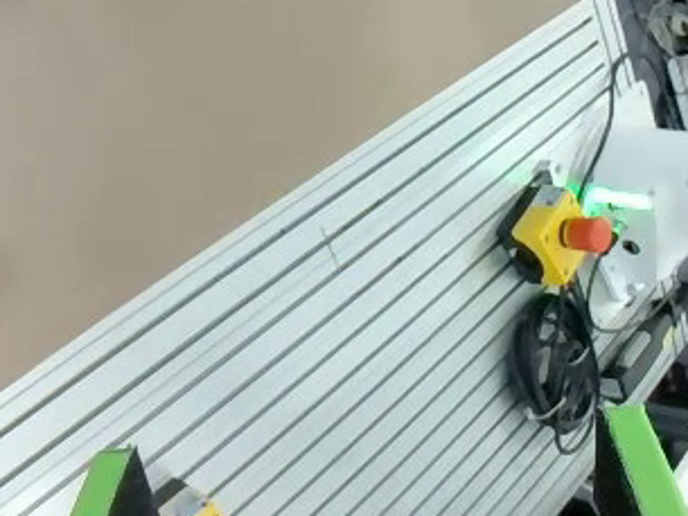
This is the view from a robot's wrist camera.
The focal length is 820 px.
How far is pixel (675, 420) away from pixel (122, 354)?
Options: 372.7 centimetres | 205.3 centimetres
205.3 centimetres
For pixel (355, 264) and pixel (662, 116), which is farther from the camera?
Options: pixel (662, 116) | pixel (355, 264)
pixel (662, 116)
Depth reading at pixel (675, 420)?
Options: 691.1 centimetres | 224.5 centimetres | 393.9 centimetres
224.5 centimetres
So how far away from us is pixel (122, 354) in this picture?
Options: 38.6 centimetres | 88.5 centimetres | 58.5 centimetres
58.5 centimetres
